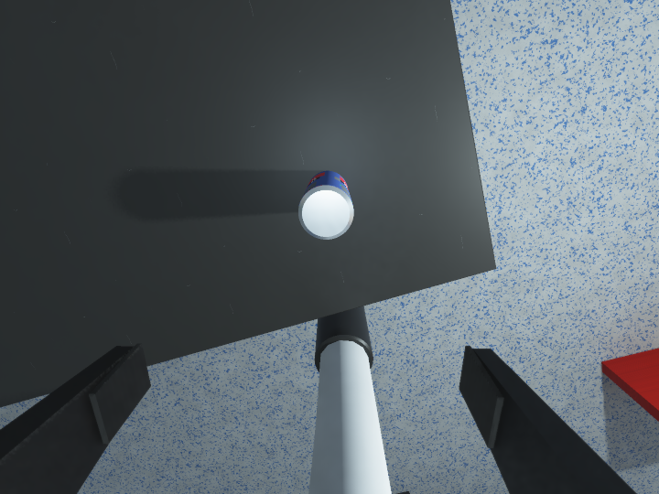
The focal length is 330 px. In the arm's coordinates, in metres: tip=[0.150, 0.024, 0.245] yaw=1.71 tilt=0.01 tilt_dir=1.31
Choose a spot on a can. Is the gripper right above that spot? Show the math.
Can: pixel (326, 206)
Going straight down, the gripper lands at: (321, 215)
Offset right in the picture ≈ 0.004 m
Offset up in the picture ≈ 0.009 m
Picture right, in the arm's axes = (cos(yaw), sin(yaw)) = (cos(1.71), sin(1.71)) = (-0.139, 0.990)
Picture up, in the arm's axes = (-sin(yaw), cos(yaw)) = (-0.990, -0.139)
Move = offset right * picture right + offset up * picture up = 0.004 * (-0.139, 0.990) + 0.009 * (-0.990, -0.139) = (-0.009, 0.003) m
New position = tip + move = (0.150, 0.024) + (-0.009, 0.003) = (0.141, 0.027) m
Length of the move = sqrt((-0.009)^2 + 0.003^2) = 0.009 m
Lined up (within 0.02 m)? 0.009 < 0.02, so yes
